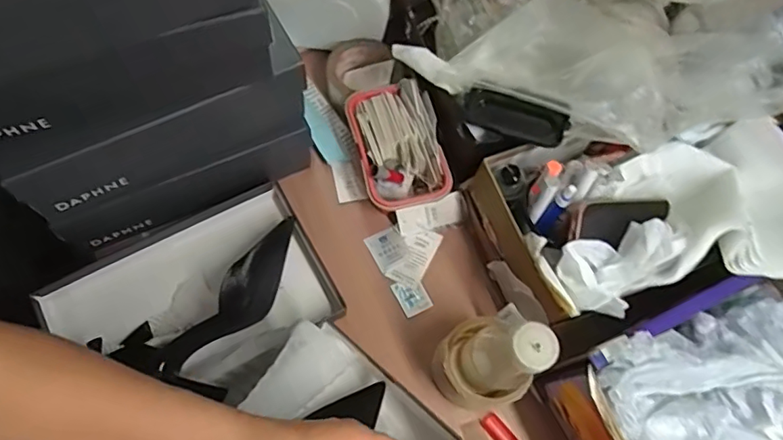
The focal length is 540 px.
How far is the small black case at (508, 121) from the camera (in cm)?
58.9
